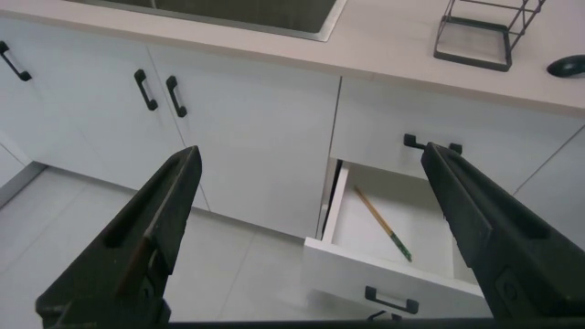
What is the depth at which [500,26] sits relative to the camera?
54.7cm

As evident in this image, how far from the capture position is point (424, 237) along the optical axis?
0.754 metres

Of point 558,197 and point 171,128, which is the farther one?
point 171,128

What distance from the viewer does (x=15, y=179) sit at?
123.4cm

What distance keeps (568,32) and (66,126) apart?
1.278 m

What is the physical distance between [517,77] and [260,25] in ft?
1.483

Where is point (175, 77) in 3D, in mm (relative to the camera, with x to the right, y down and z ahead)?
(-242, -189, 641)

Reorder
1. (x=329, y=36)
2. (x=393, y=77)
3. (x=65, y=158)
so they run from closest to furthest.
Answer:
(x=393, y=77) < (x=329, y=36) < (x=65, y=158)

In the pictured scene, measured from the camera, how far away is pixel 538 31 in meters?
0.566

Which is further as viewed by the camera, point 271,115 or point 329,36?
point 271,115

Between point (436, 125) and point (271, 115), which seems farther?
point (271, 115)

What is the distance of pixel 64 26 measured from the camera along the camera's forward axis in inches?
23.83

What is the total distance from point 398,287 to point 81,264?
1.962ft

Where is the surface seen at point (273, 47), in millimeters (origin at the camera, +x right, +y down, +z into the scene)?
(-27, -210, 531)

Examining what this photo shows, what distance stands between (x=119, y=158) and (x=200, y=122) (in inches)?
17.13

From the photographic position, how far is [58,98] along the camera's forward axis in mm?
836

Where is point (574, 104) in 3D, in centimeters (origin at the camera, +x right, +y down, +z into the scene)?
(42.4, -9.1, 44.3)

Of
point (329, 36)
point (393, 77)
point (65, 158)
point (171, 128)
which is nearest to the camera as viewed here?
point (393, 77)

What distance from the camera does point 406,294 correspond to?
583 mm

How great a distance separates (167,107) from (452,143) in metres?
0.623

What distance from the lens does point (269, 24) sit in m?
0.586

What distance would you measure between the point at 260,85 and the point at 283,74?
0.197 feet

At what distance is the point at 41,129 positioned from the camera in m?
0.996
